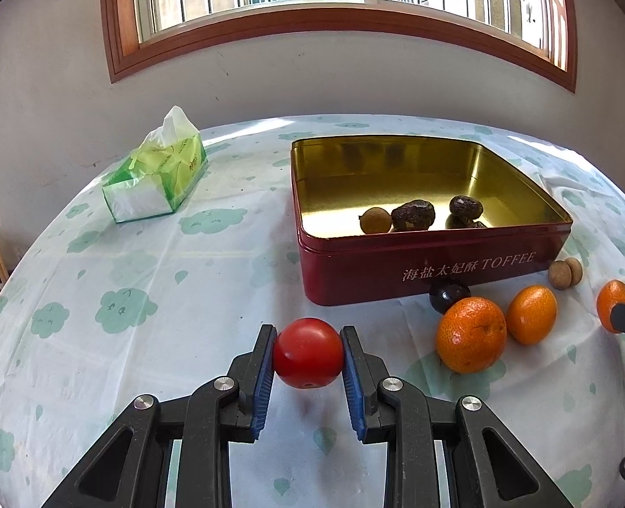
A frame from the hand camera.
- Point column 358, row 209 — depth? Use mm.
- 247 mm.
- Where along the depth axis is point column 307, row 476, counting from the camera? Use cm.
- 9.0 cm.
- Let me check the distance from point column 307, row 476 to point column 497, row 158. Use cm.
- 33.9 cm.
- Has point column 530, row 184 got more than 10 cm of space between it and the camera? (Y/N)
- Y.
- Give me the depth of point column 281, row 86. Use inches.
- 23.3 in.
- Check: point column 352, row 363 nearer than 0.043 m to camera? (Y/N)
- N.
